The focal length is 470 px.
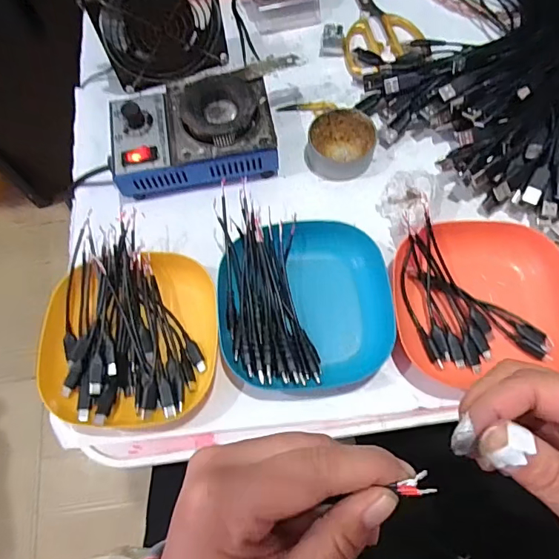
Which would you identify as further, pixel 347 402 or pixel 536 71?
pixel 536 71

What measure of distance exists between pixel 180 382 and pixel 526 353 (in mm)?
273

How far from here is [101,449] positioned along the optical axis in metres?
0.367

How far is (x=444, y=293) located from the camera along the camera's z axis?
38.5 cm

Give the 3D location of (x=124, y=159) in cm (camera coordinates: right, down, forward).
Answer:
(-13.9, -10.8, 42.0)

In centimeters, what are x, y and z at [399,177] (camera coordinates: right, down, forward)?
(10.6, -9.0, 41.2)

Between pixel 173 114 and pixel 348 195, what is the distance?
18.0cm

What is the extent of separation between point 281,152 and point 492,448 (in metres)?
0.345

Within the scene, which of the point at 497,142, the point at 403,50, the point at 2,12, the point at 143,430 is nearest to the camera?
the point at 143,430

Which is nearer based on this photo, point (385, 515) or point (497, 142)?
point (385, 515)

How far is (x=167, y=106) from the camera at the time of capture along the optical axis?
0.438 metres

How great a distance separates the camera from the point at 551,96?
428 mm

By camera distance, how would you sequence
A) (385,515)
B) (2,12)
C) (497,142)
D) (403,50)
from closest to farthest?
(385,515) → (497,142) → (403,50) → (2,12)

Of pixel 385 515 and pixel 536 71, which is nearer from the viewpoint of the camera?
pixel 385 515

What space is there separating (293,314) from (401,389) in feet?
0.341

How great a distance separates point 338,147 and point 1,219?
3.357 feet

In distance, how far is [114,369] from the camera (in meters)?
0.372

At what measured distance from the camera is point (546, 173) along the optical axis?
0.399m

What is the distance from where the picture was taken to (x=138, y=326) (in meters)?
0.386

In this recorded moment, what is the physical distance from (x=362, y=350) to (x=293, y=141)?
0.224 metres

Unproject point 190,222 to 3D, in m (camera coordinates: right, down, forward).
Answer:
(-0.083, -0.053, 0.438)

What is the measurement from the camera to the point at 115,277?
38.9 centimetres

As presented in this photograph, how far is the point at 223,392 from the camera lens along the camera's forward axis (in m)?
0.376
